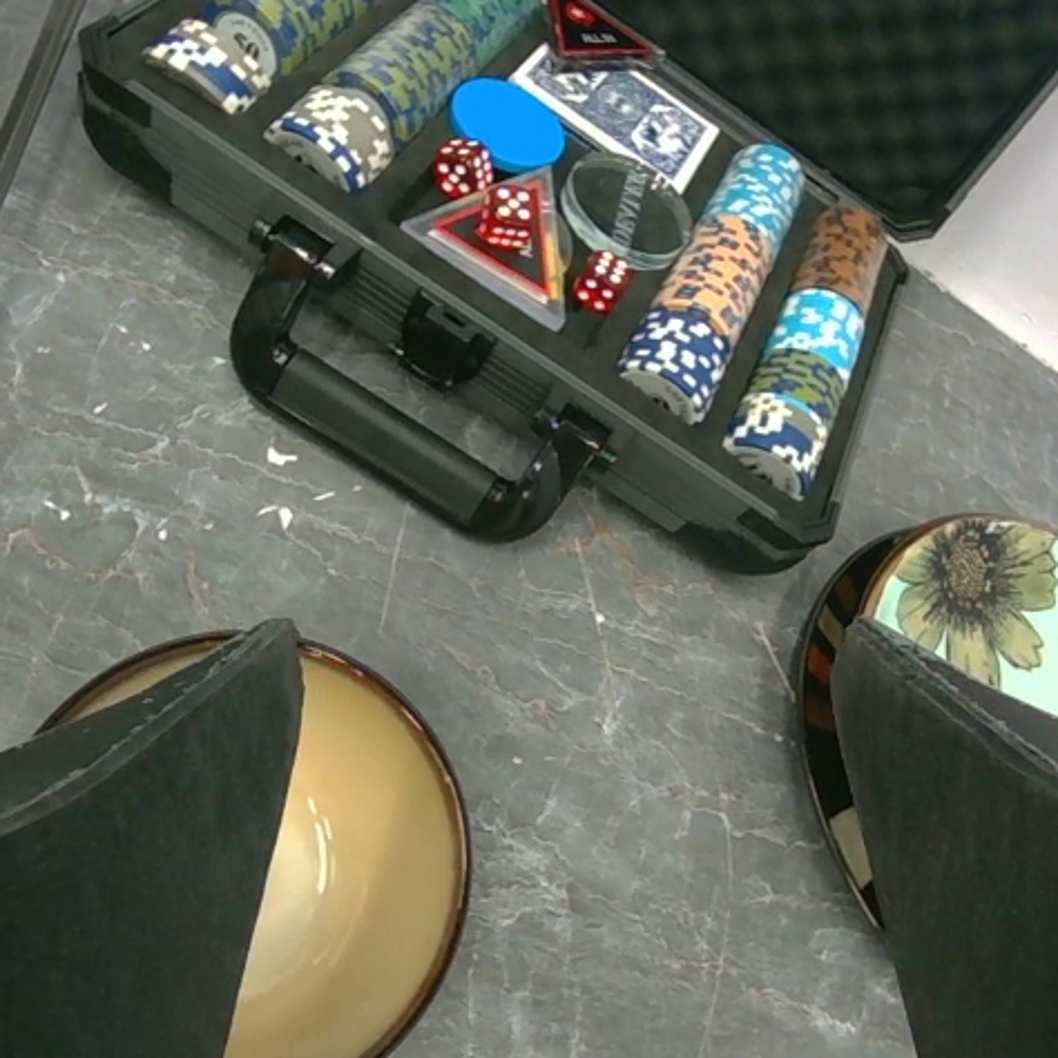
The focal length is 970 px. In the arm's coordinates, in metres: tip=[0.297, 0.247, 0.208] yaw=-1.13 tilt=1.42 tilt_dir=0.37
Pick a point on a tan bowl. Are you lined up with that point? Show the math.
Tan bowl: at (369, 880)
Going straight down, the gripper lands at: (371, 828)
Error right in the image ≈ 0.002 m
Error up in the image ≈ -0.013 m
Image right, in the arm's axes = (cos(yaw), sin(yaw)) = (cos(-1.13), sin(-1.13)) = (0.427, -0.904)
Image up, in the arm's axes = (-sin(yaw), cos(yaw)) = (0.904, 0.427)
Move = error right * image right + error up * image up = 0.002 * (0.427, -0.904) + (-0.013) * (0.904, 0.427) = (-0.011, -0.007) m
Goal = tip + move = (0.297, 0.247) + (-0.011, -0.007) = (0.286, 0.240) m
Distance to move = sqrt((-0.011)^2 + (-0.007)^2) = 0.013 m
Lined up (within 0.02 m)? 0.013 < 0.02, so yes
